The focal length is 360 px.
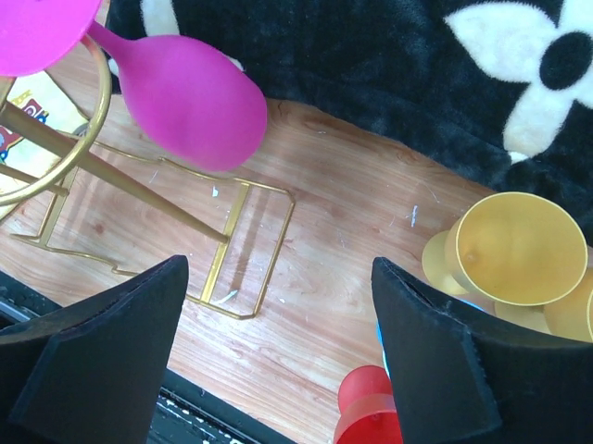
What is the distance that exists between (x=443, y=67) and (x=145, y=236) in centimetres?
40.1

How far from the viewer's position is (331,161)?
459 mm

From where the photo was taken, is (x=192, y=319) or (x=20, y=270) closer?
(x=192, y=319)

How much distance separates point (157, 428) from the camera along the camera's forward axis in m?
0.435

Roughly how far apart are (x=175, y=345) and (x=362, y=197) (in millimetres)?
297

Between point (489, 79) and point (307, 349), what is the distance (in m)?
0.328

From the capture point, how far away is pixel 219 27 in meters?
0.335

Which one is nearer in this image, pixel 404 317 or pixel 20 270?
pixel 404 317

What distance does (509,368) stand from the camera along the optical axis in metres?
0.056

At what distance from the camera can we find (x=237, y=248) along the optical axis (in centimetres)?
45.8

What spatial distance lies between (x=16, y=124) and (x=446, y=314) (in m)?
0.181

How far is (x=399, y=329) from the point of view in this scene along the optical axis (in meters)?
0.112

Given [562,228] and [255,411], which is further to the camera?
[255,411]

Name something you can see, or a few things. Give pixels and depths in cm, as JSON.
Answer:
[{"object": "wooden table", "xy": [334, 213], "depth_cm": 44.6}]

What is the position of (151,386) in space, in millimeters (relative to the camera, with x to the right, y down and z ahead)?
(-45, 53, 113)

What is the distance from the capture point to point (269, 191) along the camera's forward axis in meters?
0.465

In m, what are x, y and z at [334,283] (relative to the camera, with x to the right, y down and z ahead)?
(0.048, 0.076, 0.431)

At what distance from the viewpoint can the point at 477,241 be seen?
34.7 centimetres
